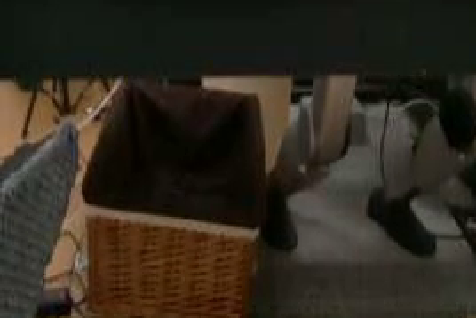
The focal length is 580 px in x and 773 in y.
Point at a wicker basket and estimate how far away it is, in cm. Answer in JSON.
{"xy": [160, 272], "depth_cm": 105.1}
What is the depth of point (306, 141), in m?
1.157
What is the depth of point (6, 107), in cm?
219.8
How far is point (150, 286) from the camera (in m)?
1.060
